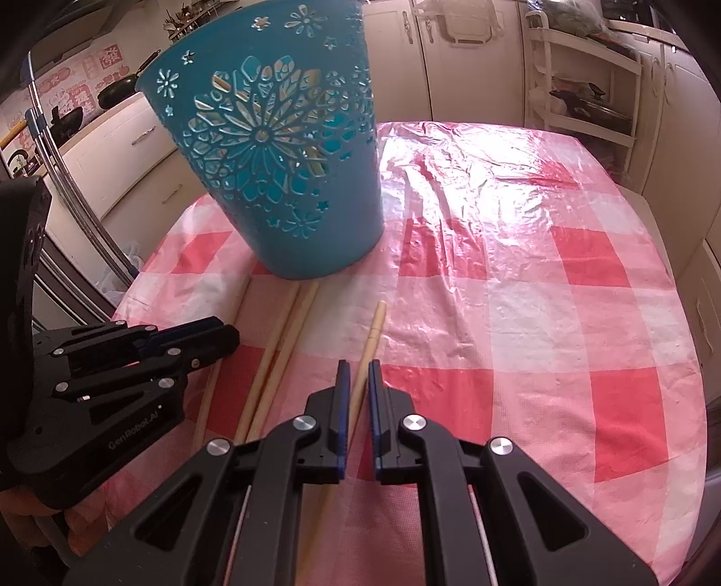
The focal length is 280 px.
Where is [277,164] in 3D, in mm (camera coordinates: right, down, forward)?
(-38, -63, 112)

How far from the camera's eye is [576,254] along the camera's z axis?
143 millimetres

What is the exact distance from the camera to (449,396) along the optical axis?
0.377 ft

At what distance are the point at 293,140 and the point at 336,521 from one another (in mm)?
165

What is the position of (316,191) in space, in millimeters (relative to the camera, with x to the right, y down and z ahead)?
(-22, -55, 131)

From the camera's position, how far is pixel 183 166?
1025mm

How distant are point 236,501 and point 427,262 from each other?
0.508 feet

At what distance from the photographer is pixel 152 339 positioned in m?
0.118

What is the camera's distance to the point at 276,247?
6.13 inches

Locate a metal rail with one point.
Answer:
(68, 180)

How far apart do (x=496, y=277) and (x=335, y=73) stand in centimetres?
13.7

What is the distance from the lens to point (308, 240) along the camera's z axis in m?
0.152

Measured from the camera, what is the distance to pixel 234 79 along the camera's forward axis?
0.073 meters

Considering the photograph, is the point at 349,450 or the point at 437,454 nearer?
the point at 437,454

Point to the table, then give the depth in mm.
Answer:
(518, 316), 130 mm

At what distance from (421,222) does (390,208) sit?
31 mm

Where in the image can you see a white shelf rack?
(581,90)

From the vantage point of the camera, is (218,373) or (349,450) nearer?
(349,450)

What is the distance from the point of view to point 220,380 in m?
0.144

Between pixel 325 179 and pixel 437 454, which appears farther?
pixel 325 179
